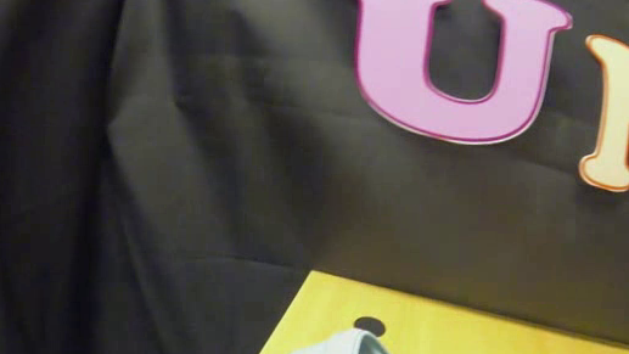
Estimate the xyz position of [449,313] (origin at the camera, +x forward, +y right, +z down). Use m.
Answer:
(0.675, 0.268, 0.279)

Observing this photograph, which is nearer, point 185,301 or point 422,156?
point 422,156

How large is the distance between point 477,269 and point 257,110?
0.498 m

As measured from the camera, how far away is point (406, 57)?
0.567 m

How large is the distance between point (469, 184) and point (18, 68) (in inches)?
27.72

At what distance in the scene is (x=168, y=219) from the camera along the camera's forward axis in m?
0.718

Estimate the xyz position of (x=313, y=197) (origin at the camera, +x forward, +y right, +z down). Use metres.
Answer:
(0.697, -0.002, 0.041)

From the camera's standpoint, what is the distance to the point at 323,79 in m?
0.618

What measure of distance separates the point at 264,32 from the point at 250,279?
539 mm

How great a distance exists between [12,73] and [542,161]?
0.789 meters

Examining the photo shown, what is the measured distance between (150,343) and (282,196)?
1.624 feet

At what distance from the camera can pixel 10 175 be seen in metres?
0.433

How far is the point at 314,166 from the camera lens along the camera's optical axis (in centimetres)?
67.5

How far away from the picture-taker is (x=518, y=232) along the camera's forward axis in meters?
0.602

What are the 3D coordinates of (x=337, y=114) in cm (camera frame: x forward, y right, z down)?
(63.2, 3.9, -11.7)

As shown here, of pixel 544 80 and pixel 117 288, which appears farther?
pixel 117 288

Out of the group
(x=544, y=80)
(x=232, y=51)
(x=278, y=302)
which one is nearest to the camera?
(x=544, y=80)

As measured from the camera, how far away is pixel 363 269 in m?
0.721

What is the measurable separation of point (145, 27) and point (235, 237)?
511mm

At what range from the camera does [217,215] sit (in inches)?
28.73

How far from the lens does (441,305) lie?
69.4 centimetres

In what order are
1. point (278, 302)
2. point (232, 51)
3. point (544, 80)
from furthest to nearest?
point (278, 302)
point (232, 51)
point (544, 80)

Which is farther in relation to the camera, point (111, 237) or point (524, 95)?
point (111, 237)
